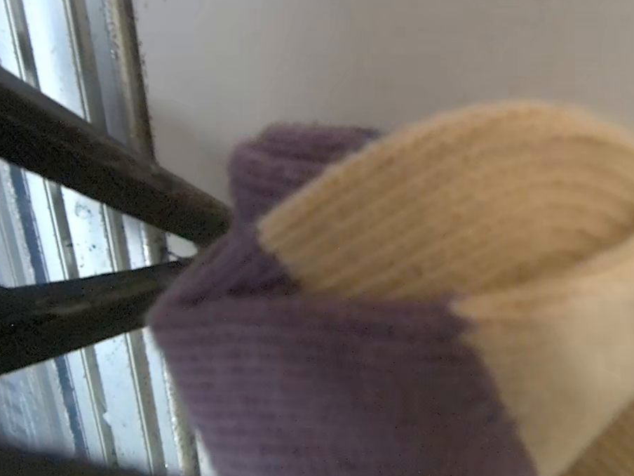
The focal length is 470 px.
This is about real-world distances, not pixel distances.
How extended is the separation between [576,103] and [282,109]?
59 mm

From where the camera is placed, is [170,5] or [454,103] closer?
[454,103]

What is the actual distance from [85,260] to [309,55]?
4.32 inches

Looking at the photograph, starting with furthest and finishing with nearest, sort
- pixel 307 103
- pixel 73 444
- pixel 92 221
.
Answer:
pixel 73 444 → pixel 92 221 → pixel 307 103

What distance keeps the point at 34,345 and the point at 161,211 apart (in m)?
0.039

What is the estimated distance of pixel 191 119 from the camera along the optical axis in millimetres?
122

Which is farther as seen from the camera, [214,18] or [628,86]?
[214,18]

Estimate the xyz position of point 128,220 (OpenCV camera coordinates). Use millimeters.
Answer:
(-55, -5, 146)

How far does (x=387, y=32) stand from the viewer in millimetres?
85

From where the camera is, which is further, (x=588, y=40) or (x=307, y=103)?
(x=307, y=103)

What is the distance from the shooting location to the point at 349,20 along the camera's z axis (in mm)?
89

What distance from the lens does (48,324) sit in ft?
0.366

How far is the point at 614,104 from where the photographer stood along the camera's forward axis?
0.220 ft

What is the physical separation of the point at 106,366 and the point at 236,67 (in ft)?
0.394

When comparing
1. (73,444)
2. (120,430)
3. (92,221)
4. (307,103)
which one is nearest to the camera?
(307,103)

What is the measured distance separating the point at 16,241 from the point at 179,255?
0.272ft

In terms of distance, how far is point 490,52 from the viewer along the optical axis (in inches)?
2.98

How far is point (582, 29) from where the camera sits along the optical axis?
0.067m

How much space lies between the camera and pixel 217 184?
123 millimetres

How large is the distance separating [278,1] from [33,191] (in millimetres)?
119

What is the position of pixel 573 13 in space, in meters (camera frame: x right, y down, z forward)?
(0.039, -0.032, 0.067)

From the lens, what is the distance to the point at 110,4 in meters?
0.125

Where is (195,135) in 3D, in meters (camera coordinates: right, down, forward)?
(-0.030, -0.025, 0.123)
